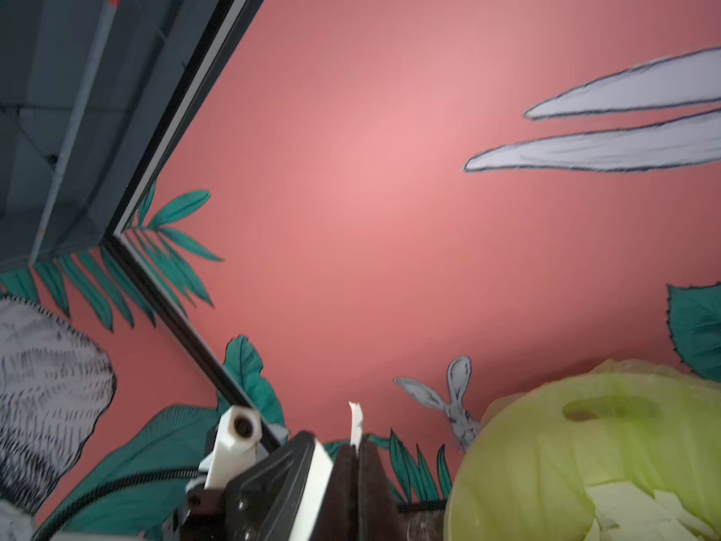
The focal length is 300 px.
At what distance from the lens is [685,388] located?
0.267m

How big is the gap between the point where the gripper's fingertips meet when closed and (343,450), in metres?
0.012

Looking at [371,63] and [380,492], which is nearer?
[380,492]

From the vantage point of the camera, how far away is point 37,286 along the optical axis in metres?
0.624

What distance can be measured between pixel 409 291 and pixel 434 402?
23.1 cm

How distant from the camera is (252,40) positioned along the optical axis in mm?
520

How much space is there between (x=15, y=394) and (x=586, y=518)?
92.6 cm

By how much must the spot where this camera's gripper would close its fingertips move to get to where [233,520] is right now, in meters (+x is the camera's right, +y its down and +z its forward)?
(-0.085, 0.105, 0.106)

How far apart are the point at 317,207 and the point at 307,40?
9.71 inches

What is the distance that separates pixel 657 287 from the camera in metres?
0.421

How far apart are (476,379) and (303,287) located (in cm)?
38.2

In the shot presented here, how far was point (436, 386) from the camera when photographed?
0.605m

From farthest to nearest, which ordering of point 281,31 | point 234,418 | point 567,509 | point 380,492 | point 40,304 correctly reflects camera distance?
point 40,304, point 281,31, point 567,509, point 234,418, point 380,492

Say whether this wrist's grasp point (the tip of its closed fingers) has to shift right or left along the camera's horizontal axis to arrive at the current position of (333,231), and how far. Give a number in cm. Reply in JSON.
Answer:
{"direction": "left", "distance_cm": 5.1}

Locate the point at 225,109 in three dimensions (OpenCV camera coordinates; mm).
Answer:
(-259, -285, 579)

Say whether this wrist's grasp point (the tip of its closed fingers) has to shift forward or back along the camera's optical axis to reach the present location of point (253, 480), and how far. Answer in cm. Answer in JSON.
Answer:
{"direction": "forward", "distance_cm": 11.9}

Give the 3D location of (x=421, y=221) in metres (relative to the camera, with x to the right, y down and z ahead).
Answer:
(0.102, -0.076, 0.513)

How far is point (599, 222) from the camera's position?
16.65 inches

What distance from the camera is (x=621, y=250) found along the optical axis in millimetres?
424

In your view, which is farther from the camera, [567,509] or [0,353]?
[0,353]

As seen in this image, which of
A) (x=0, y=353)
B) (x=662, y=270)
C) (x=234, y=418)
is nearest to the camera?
(x=234, y=418)

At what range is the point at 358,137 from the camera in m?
0.506

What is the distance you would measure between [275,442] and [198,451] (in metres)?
0.201

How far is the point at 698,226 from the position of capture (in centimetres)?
38.5

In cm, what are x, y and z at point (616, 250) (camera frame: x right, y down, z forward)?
(35.2, -2.5, 42.6)

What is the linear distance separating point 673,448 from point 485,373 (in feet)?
0.879

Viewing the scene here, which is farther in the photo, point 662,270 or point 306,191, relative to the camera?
point 306,191
